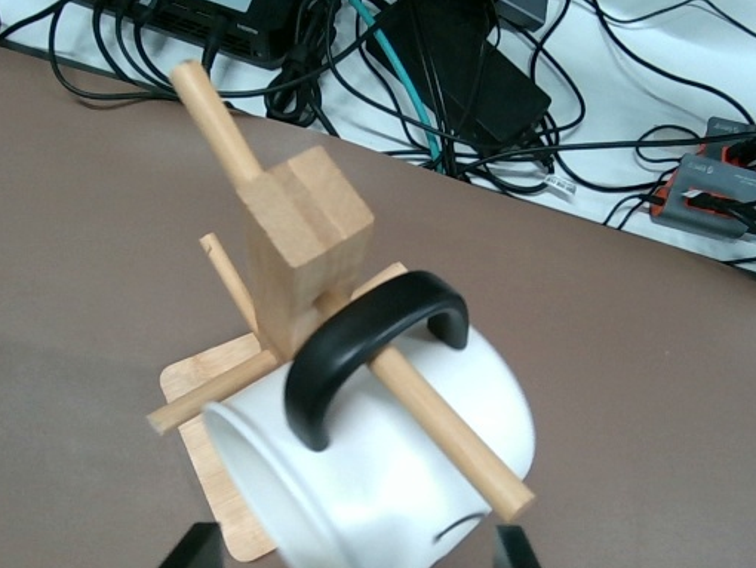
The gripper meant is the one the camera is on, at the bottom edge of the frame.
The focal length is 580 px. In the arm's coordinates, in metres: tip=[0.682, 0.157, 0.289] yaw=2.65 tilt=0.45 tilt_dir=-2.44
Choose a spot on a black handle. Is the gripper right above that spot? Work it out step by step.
Black handle: at (412, 297)
Going straight down, the gripper lands at: (357, 564)
Gap right in the picture ≈ 0.011 m
Gap up in the picture ≈ 0.068 m
Picture right, in the arm's axes = (cos(yaw), sin(yaw)) = (cos(2.65), sin(2.65)) = (-0.882, 0.472)
Picture up, in the arm's axes = (-sin(yaw), cos(yaw)) = (-0.472, -0.882)
Move = gap right × picture right + gap up × picture up = 0.011 × (-0.882, 0.472) + 0.068 × (-0.472, -0.882) = (-0.042, -0.055) m
Goal = tip + move = (0.682, 0.157) + (-0.042, -0.055) = (0.640, 0.102) m
Distance to move = √((-0.042)² + (-0.055)²) = 0.069 m
Lined up (within 0.02 m)? 0.069 ≥ 0.02, so no
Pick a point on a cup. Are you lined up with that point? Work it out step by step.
Cup: at (360, 515)
Going straight down, the gripper lands at: (357, 564)
Gap right in the picture ≈ 0.001 m
Gap up in the picture ≈ 0.014 m
Picture right, in the arm's axes = (cos(yaw), sin(yaw)) = (cos(2.65), sin(2.65)) = (-0.882, 0.472)
Picture up, in the arm's axes = (-sin(yaw), cos(yaw)) = (-0.472, -0.882)
Move = gap right × picture right + gap up × picture up = 0.001 × (-0.882, 0.472) + 0.014 × (-0.472, -0.882) = (-0.007, -0.012) m
Goal = tip + move = (0.682, 0.157) + (-0.007, -0.012) = (0.675, 0.145) m
Distance to move = √((-0.007)² + (-0.012)²) = 0.014 m
Lined up (within 0.02 m)? 0.014 < 0.02, so yes
